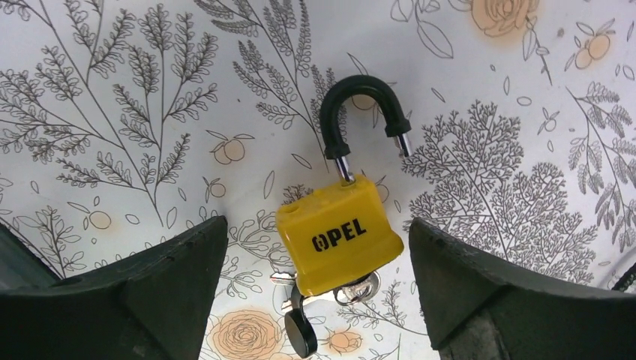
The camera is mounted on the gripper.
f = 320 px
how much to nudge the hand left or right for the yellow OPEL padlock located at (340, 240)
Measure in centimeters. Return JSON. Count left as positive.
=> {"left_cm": -1.1}
